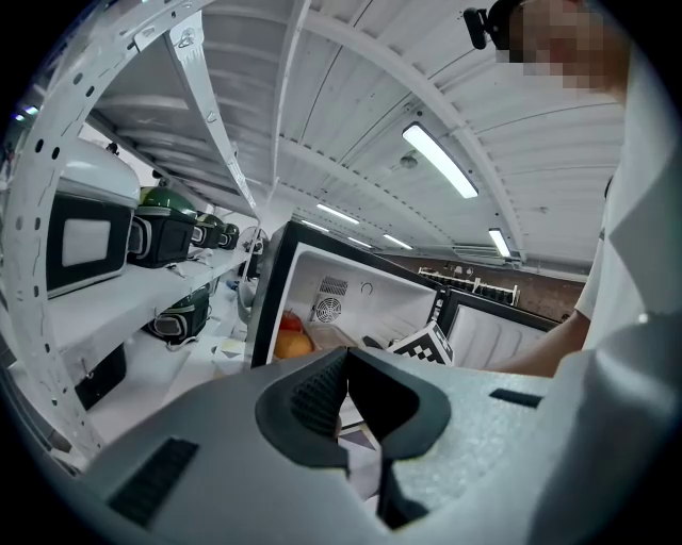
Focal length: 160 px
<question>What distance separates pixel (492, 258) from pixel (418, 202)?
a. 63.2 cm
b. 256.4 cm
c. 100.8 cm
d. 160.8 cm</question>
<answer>b. 256.4 cm</answer>
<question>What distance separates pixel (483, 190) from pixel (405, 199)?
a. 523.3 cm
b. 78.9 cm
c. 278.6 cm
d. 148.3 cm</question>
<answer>d. 148.3 cm</answer>
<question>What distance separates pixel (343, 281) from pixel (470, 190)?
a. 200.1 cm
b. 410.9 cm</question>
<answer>a. 200.1 cm</answer>
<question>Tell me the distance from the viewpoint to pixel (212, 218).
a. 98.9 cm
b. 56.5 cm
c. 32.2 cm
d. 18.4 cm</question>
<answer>a. 98.9 cm</answer>
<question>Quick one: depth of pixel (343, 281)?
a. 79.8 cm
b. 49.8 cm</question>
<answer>b. 49.8 cm</answer>
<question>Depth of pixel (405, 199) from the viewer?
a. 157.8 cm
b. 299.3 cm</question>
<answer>b. 299.3 cm</answer>
